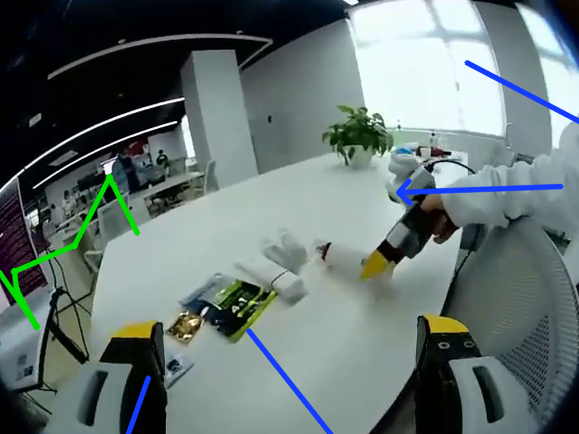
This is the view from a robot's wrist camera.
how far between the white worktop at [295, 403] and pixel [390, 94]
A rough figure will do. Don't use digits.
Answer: Two hundred eighty centimetres
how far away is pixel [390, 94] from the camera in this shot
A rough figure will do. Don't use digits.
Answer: Two hundred three centimetres
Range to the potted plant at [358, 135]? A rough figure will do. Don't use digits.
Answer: One hundred centimetres
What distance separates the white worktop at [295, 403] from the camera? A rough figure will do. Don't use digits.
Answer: Seventeen centimetres
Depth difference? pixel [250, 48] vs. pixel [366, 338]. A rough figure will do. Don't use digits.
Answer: Two hundred seventy-six centimetres
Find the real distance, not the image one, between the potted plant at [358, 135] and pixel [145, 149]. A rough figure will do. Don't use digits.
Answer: Six hundred two centimetres
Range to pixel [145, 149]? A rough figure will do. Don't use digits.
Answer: Four hundred seventy-six centimetres
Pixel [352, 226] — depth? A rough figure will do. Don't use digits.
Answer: Fifty-two centimetres
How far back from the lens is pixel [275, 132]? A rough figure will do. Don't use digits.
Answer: Three hundred seventy centimetres
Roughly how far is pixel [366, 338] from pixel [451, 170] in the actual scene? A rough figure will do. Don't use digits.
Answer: One hundred six centimetres
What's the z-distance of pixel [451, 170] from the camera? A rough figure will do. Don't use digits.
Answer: Eighty-six centimetres
